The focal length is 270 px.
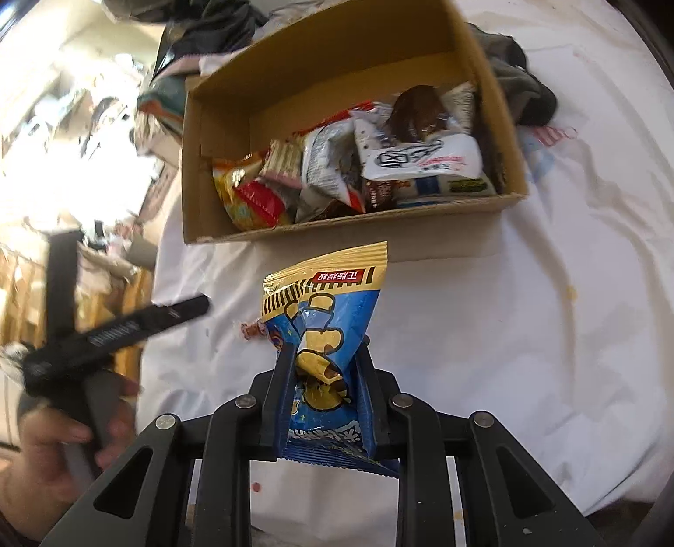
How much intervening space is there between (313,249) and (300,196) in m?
0.06

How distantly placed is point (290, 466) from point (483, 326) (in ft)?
0.64

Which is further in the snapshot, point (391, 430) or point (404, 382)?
point (404, 382)

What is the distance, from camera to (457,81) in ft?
0.63

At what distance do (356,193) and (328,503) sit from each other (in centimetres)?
24.7

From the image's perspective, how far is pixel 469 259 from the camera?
7.69 inches

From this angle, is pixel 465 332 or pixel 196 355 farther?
pixel 196 355

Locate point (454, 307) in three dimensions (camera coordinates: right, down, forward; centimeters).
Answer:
(8.9, 2.5, 18.9)

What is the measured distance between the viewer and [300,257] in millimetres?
271

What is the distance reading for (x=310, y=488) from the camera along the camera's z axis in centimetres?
17.0

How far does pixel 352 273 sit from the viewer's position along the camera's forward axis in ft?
0.37

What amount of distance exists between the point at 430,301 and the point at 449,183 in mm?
90

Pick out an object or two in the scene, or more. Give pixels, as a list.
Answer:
- cardboard box (335, 230)

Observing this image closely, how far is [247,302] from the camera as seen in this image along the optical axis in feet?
0.92

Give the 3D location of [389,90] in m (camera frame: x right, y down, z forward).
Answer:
(0.055, -0.186, 0.225)

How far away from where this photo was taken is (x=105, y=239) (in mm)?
1640

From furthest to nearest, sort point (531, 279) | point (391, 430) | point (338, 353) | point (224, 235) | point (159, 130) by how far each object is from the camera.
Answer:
point (159, 130)
point (224, 235)
point (531, 279)
point (338, 353)
point (391, 430)

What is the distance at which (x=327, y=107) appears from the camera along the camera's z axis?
0.26 meters
